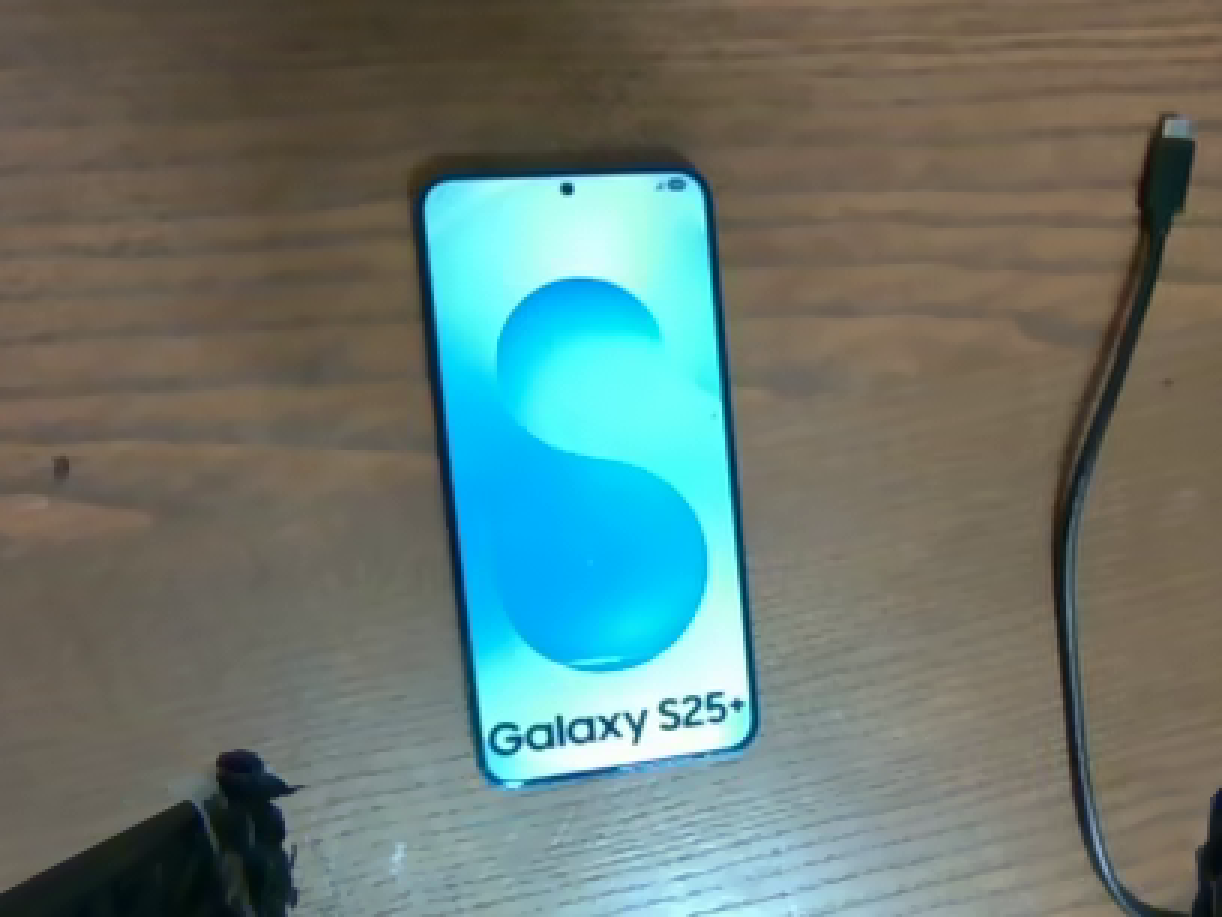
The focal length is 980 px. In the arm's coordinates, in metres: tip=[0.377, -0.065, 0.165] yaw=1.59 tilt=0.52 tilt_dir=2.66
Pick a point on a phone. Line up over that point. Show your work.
Phone: pixel (567, 253)
Going straight down, the gripper lands at: (581, 633)
Error right in the picture ≈ -0.004 m
Error up in the picture ≈ 0.097 m
Picture right, in the arm's axes = (cos(yaw), sin(yaw)) = (cos(1.59), sin(1.59)) = (-0.019, 1.000)
Picture up, in the arm's axes = (-sin(yaw), cos(yaw)) = (-1.000, -0.019)
Move = error right × picture right + error up × picture up = -0.004 × (-0.019, 1.000) + 0.097 × (-1.000, -0.019) = (-0.097, -0.006) m
New position = tip + move = (0.377, -0.065) + (-0.097, -0.006) = (0.280, -0.071) m
Length of the move = √((-0.097)² + (-0.006)²) = 0.097 m
Lined up before the move (within 0.02 m)? 0.097 ≥ 0.02, so no
